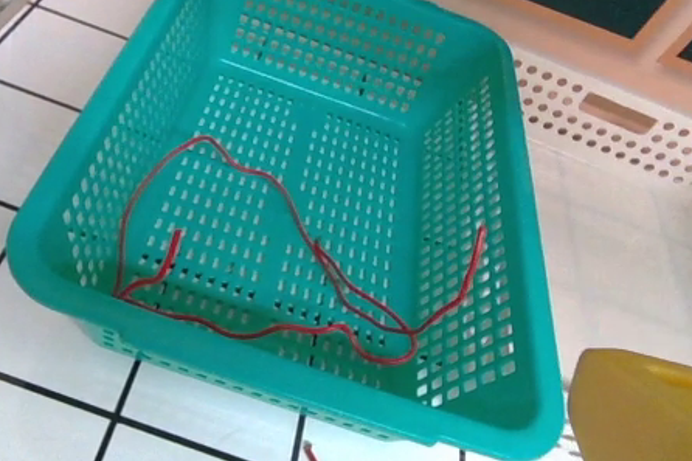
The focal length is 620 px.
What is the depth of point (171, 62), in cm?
43.3
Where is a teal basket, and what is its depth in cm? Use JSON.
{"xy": [340, 84], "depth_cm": 54.0}
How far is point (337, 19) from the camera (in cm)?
50.9
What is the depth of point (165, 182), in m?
0.43
